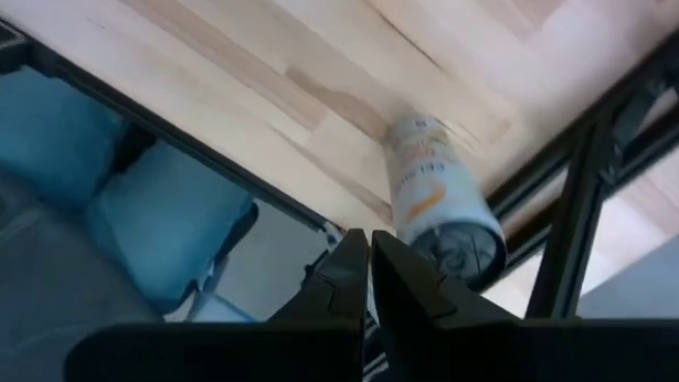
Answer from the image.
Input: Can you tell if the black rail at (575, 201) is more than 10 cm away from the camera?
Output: Yes.
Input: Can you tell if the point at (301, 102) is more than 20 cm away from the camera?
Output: Yes.
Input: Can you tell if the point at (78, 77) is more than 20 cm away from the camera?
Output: Yes.
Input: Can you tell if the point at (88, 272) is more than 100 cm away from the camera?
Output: No.
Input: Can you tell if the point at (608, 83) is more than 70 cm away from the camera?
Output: No.
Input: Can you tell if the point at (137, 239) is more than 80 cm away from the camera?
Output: No.
